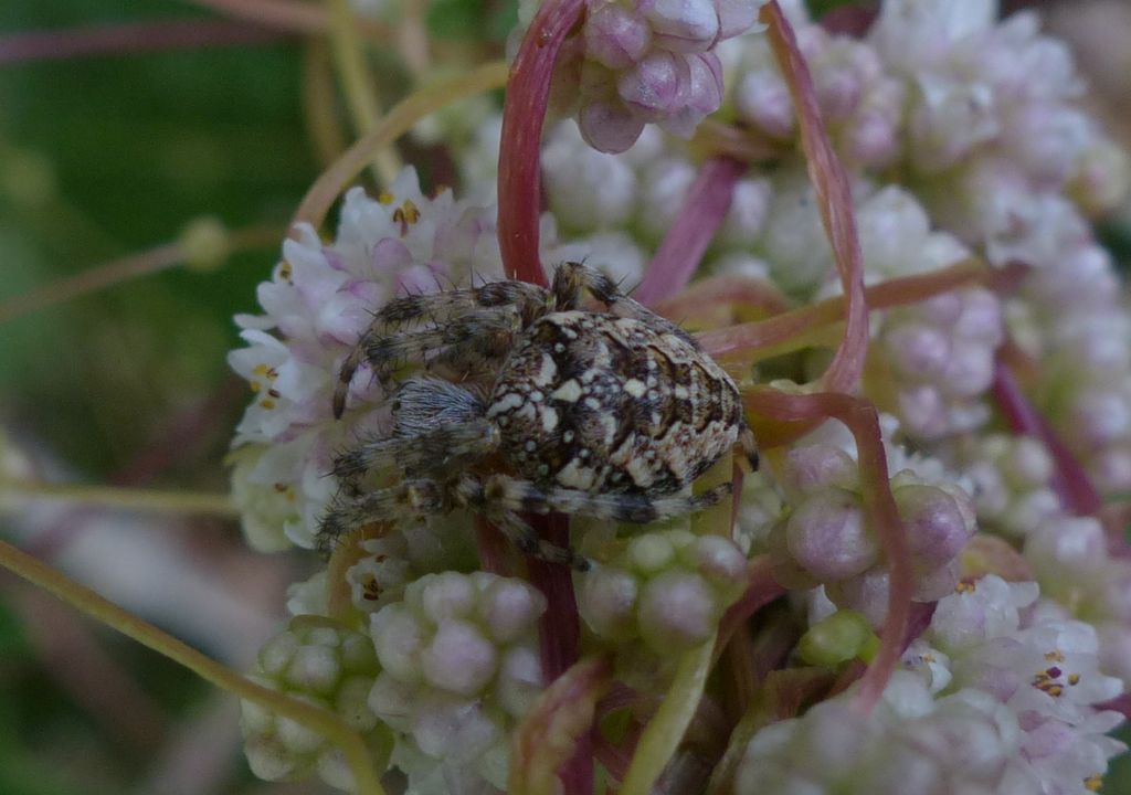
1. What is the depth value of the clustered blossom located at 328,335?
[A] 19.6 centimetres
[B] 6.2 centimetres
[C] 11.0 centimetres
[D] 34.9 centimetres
B
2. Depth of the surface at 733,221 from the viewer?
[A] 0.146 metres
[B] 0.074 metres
B
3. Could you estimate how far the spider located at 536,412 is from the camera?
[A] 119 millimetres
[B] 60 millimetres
B
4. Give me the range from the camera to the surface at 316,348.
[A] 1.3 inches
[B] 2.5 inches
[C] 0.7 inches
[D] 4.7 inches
B
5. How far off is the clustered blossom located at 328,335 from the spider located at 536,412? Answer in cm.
0.8 centimetres
